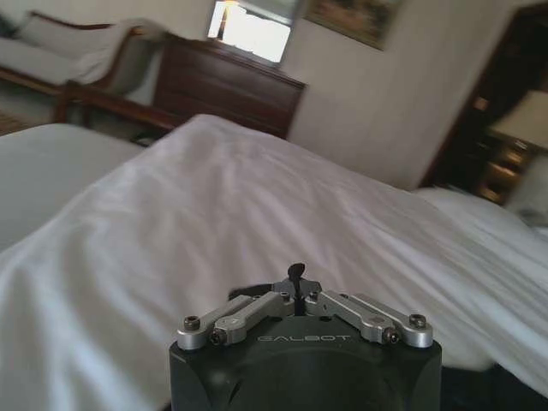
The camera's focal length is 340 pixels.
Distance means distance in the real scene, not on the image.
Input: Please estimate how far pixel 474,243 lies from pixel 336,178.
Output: 0.47 m.
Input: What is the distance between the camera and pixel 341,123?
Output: 3.33 m.
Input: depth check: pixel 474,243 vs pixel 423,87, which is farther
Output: Pixel 423,87.
